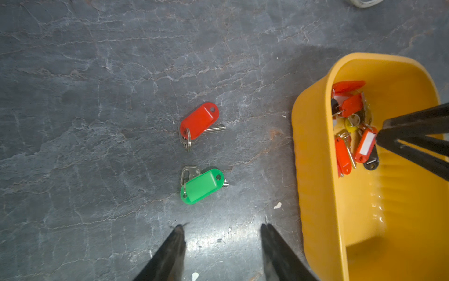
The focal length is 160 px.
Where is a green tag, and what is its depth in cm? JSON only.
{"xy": [208, 183], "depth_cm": 16.8}
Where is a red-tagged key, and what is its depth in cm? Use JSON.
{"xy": [203, 117], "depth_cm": 17.2}
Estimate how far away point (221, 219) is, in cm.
17.4
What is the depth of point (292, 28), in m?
0.21
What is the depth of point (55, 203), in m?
0.14
